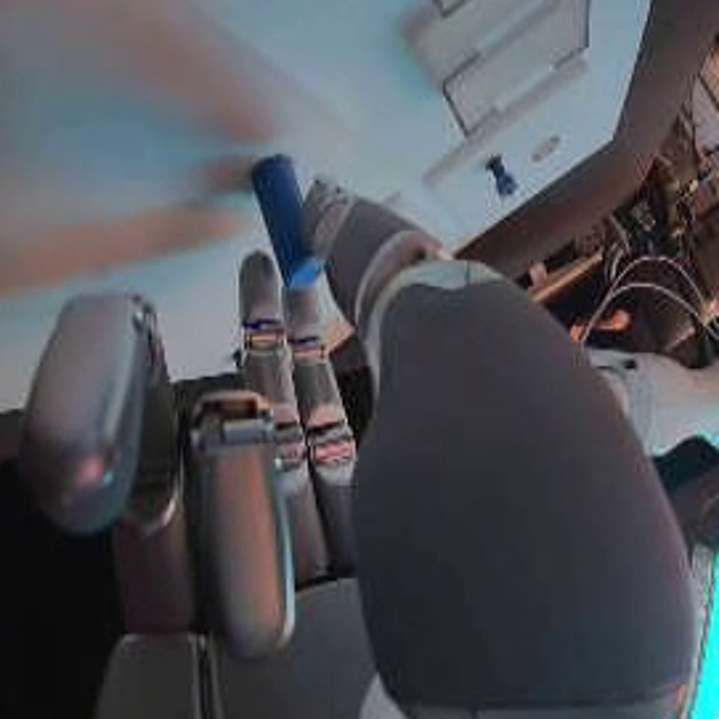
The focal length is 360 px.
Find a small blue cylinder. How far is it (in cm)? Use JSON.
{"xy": [274, 181], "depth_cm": 12.2}
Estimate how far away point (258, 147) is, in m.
0.122
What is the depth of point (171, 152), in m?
0.100
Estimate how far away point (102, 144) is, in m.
0.080
